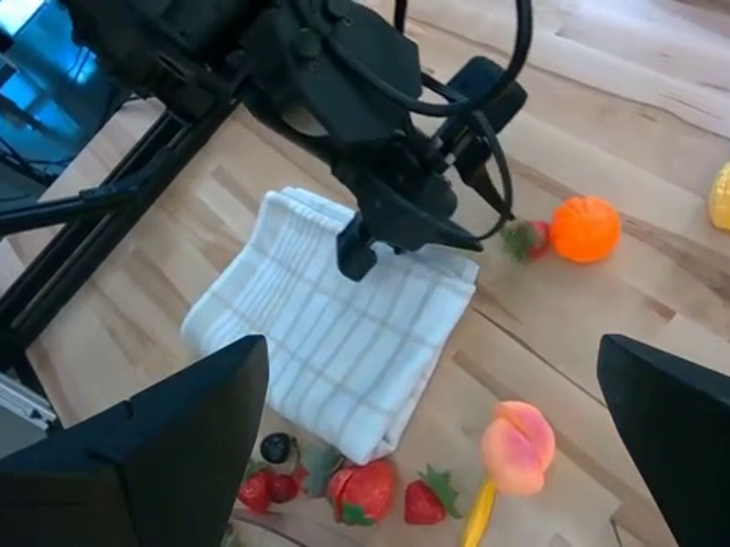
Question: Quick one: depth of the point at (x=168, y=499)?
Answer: Close to 6.9 centimetres.

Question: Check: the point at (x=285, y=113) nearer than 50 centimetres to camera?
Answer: Yes.

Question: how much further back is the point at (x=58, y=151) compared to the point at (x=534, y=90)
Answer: 175.5 centimetres behind.

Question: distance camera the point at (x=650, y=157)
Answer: 39.0 centimetres from the camera.

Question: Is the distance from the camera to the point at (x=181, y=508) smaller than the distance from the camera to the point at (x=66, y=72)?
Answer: Yes.

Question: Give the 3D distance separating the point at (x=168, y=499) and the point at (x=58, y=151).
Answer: Roughly 256.1 centimetres.

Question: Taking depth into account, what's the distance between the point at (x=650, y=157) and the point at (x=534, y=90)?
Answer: Best guess: 12.7 centimetres.

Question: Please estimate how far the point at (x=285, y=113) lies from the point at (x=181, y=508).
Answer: The distance is about 23.1 centimetres.

